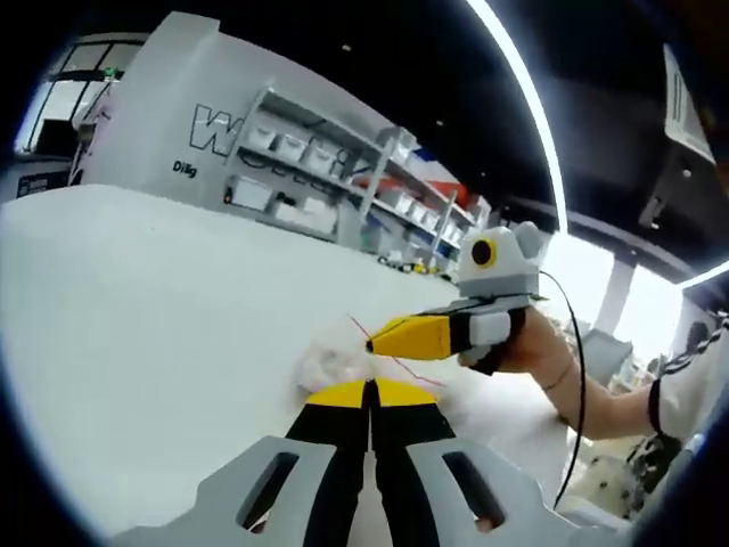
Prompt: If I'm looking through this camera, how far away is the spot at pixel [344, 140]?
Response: 2.807 meters.

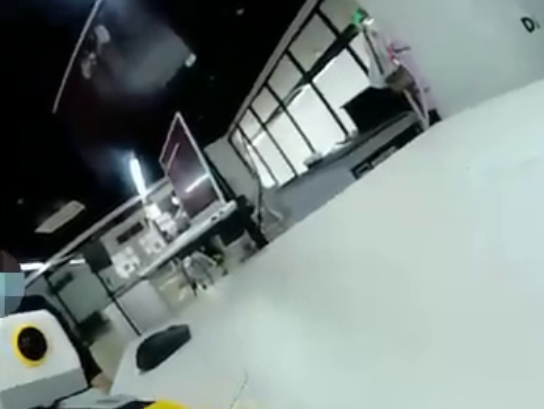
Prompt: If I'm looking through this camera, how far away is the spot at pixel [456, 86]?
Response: 2.382 meters.

